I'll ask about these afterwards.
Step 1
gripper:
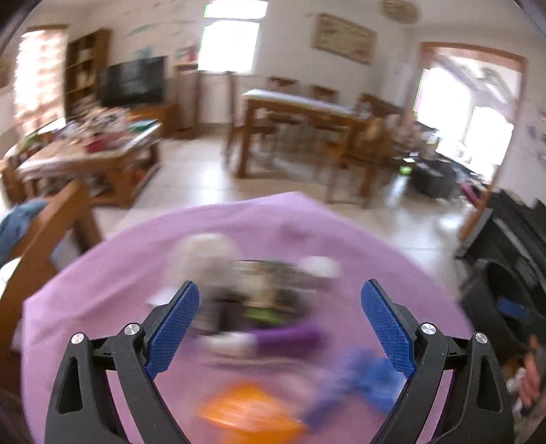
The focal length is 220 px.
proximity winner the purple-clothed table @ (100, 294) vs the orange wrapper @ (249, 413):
orange wrapper
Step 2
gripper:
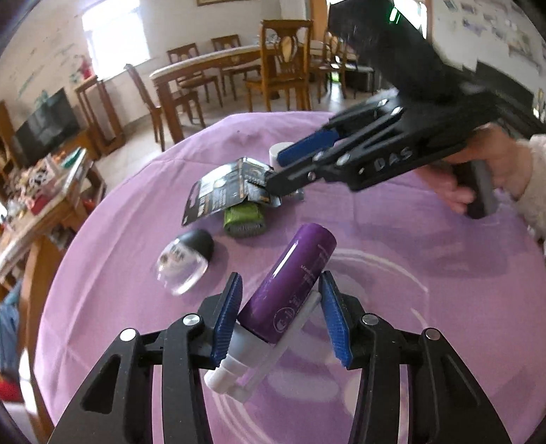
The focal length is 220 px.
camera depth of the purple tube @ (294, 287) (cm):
11.7
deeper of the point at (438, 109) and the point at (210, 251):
point at (210, 251)
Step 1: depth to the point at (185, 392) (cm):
15.3
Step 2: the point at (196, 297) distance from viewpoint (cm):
17.2
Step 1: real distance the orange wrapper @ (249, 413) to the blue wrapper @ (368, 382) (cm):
13.0
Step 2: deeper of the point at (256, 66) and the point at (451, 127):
point at (256, 66)
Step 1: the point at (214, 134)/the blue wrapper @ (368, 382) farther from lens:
point at (214, 134)
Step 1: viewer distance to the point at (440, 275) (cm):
145.0
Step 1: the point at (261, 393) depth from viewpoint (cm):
16.0
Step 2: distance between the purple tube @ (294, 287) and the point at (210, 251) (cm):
10.2
